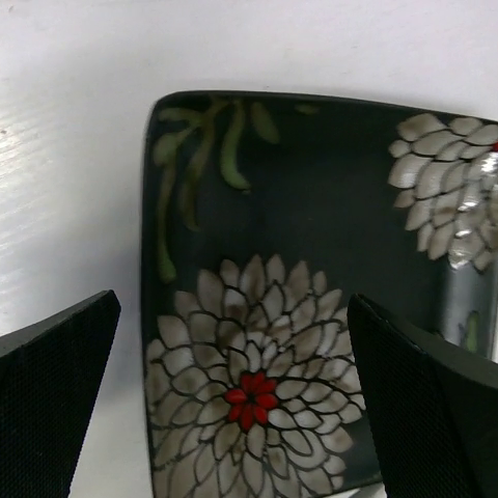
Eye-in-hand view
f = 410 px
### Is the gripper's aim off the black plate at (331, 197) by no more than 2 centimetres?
Nope.

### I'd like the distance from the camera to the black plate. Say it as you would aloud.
Nineteen centimetres.

